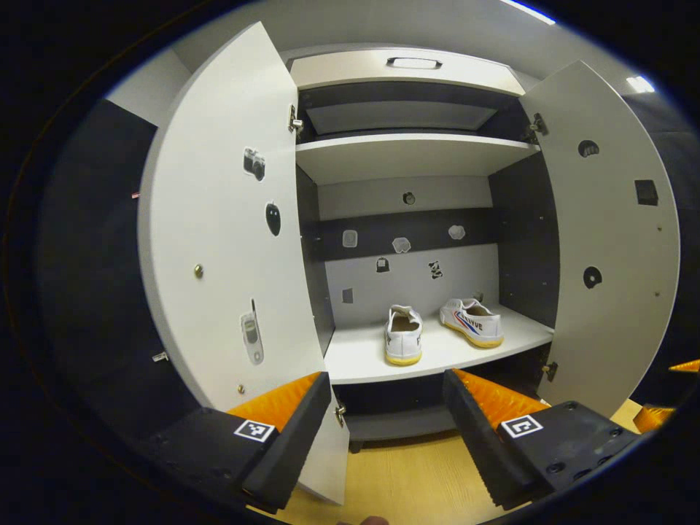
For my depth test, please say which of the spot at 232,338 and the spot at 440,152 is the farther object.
The spot at 440,152.
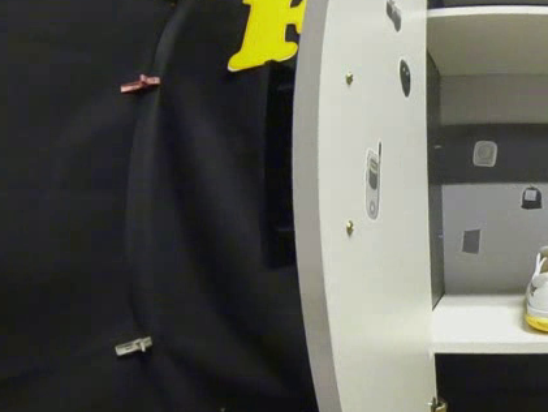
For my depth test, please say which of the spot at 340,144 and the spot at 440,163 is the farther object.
The spot at 440,163.
